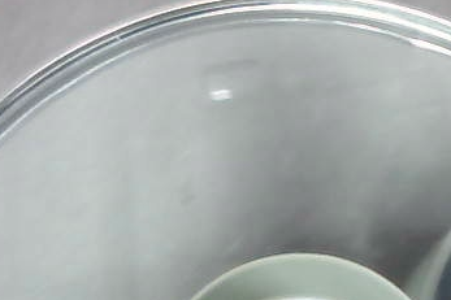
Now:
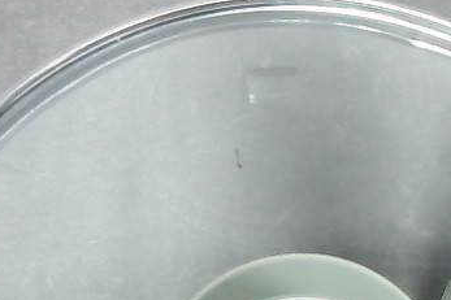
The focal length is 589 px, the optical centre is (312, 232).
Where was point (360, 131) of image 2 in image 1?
[306, 157]
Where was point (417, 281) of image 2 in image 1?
hidden
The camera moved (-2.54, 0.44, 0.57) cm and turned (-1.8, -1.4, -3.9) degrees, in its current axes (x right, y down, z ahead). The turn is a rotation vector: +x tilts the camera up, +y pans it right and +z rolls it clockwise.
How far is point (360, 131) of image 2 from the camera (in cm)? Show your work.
In image 1: (306, 157)
Lens distortion: small
Corrected for the turn = (306, 157) rotated by (1.8, 1.4, 3.9) degrees = (326, 138)
Shift in x = 326 − 360 = -34 px
Pixels from centre = 326 − 312 = 14 px
Depth = (focal length × move right − pixels from centre × move ahead) ÷ shift = (589 × (-2.54) − 14 × 0.57) ÷ (-34) = (-1496.06 − 7.98) ÷ (-34) = -1504.04 ÷ (-34) = 44.2 cm
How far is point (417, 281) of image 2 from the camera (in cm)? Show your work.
In image 1: hidden, so can't triangulate
Estimated depth ≈ 40.6 cm
